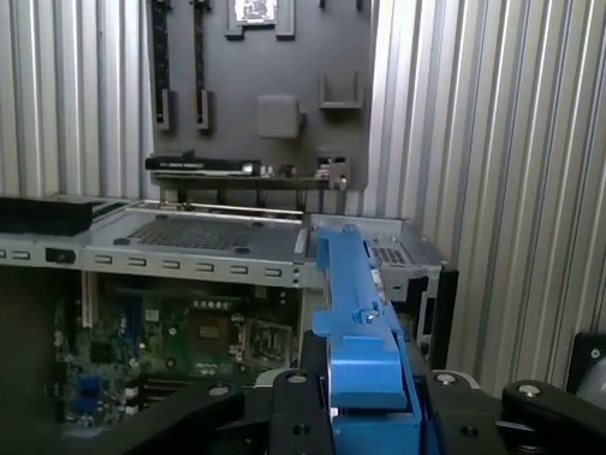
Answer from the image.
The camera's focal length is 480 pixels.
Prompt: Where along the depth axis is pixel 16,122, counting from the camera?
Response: Roughly 46.5cm.

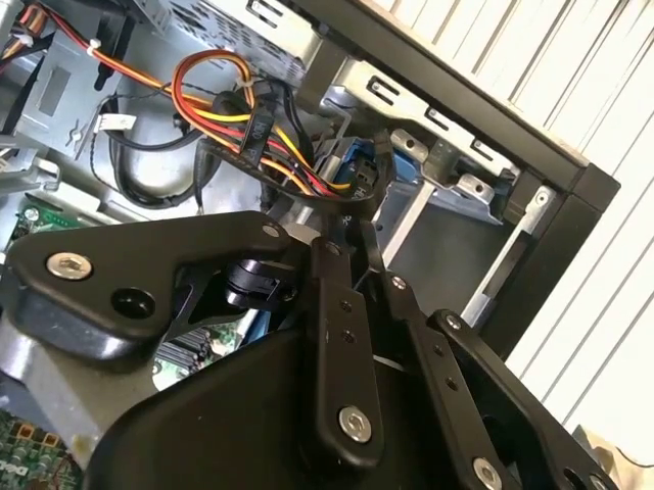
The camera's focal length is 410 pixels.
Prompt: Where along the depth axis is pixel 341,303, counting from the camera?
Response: Roughly 9.4cm.

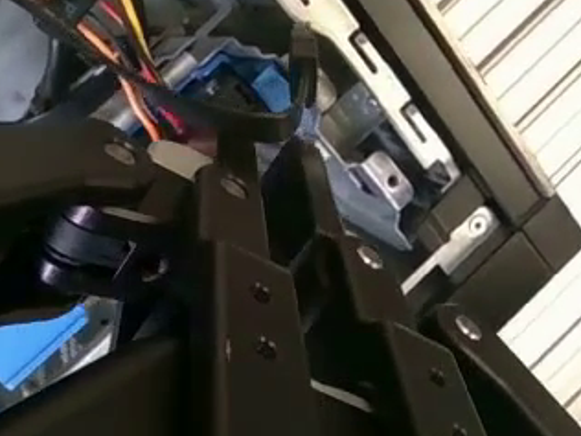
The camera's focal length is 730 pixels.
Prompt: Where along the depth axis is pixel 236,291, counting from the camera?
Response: Roughly 8.8cm.

